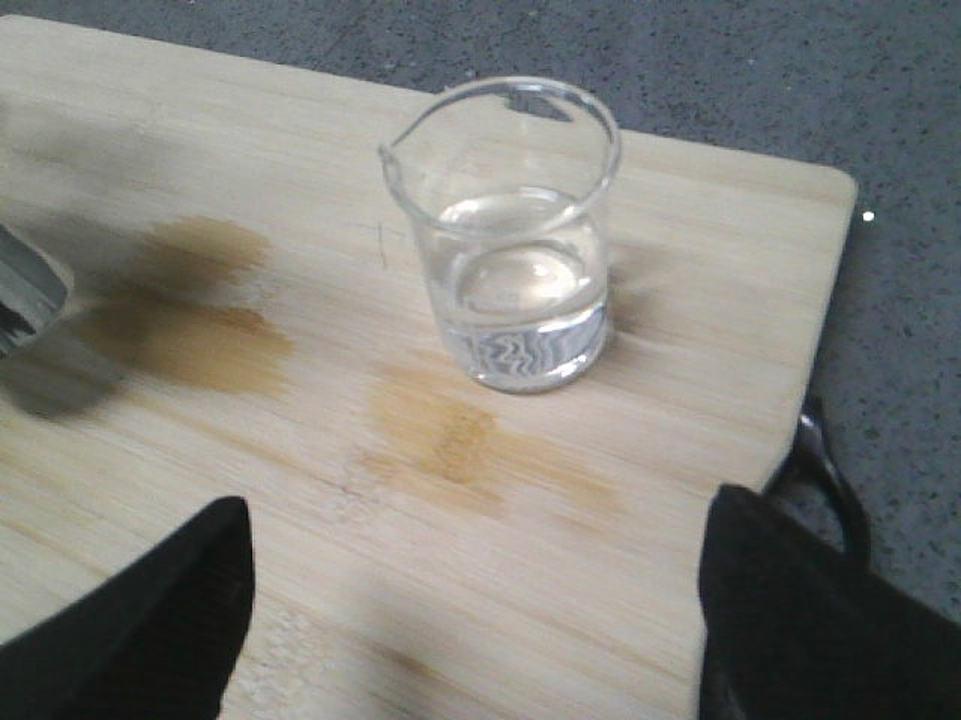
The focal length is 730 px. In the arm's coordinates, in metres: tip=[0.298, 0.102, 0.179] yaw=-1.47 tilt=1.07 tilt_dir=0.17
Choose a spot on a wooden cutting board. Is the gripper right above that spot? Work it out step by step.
Wooden cutting board: pixel (478, 554)
Where the gripper would land: (519, 637)
Error right in the image: about -0.008 m
Error up in the image: about 0.018 m
Image right, in the arm's axes = (cos(yaw), sin(yaw)) = (cos(-1.47), sin(-1.47)) = (0.101, -0.995)
Image up, in the arm's axes = (-sin(yaw), cos(yaw)) = (0.995, 0.101)
Move = error right * image right + error up * image up = -0.008 * (0.101, -0.995) + 0.018 * (0.995, 0.101) = (0.017, 0.010) m
New position = tip + move = (0.298, 0.102) + (0.017, 0.010) = (0.315, 0.112) m
Distance to move = sqrt(0.017^2 + 0.010^2) = 0.01972 m
Lined up (within 0.02 m)? 0.01972 < 0.02, so yes
